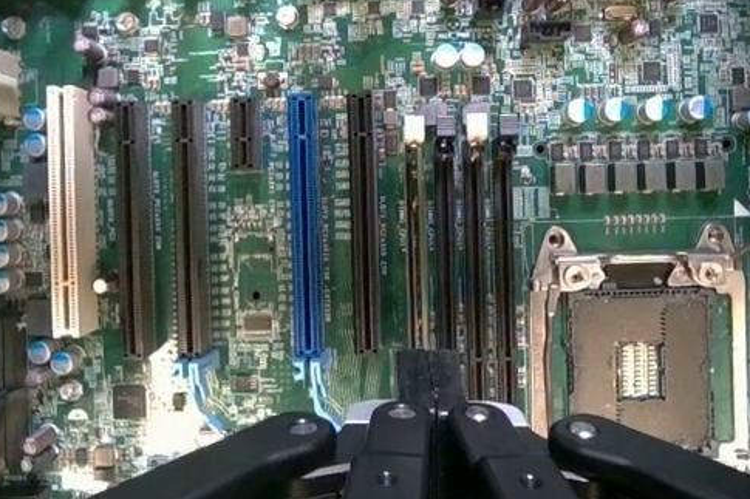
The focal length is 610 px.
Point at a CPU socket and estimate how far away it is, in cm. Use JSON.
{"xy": [644, 356], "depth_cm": 21.5}
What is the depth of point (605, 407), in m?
0.215
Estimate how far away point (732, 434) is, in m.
0.215
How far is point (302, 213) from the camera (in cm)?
21.4
